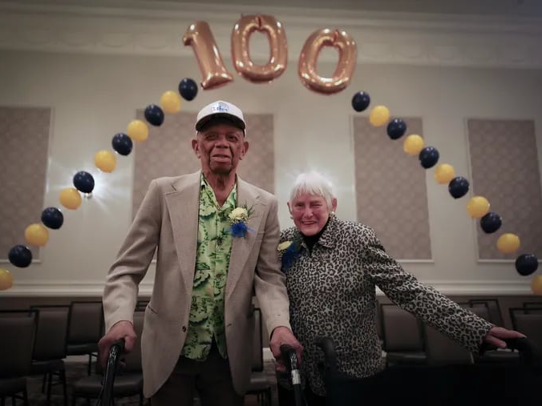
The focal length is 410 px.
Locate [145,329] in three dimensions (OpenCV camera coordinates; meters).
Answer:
(-0.47, 0.47, 1.51)

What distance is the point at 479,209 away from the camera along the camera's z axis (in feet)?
17.6

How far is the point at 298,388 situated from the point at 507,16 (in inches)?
296

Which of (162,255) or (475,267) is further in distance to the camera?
(475,267)

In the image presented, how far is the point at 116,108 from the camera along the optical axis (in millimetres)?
6236

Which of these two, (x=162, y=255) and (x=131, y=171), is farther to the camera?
(x=131, y=171)

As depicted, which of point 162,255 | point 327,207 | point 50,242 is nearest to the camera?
point 162,255

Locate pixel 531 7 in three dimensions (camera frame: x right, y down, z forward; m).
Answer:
(4.01, -3.01, 6.46)

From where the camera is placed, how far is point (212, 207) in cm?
160

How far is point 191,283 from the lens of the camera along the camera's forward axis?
1448 millimetres

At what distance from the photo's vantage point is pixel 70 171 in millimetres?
6014

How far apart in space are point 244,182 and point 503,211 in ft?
20.0

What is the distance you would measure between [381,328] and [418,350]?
1.36 feet

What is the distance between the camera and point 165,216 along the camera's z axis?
1.54 meters

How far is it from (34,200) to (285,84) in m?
4.19

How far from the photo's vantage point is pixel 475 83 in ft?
22.7

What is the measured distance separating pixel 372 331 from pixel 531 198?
20.1 ft

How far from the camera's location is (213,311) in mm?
1491

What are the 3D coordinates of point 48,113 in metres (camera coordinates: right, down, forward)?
(-3.36, -1.36, 6.10)

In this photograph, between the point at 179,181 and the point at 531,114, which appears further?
the point at 531,114

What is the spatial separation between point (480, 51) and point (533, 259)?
361cm

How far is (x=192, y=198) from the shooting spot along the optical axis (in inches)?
61.9

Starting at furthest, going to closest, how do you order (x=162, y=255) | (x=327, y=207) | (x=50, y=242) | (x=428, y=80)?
(x=428, y=80) > (x=50, y=242) > (x=327, y=207) > (x=162, y=255)
